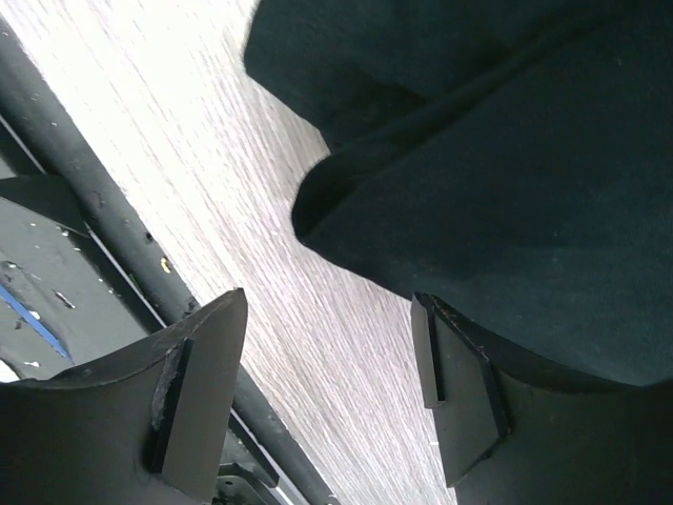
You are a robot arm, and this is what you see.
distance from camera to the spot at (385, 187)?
about 5.2 inches
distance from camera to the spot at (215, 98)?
about 6.2 inches
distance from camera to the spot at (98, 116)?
about 6.5 inches
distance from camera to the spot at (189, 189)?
about 7.2 inches
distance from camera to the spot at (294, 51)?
about 4.5 inches
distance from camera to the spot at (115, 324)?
about 9.3 inches
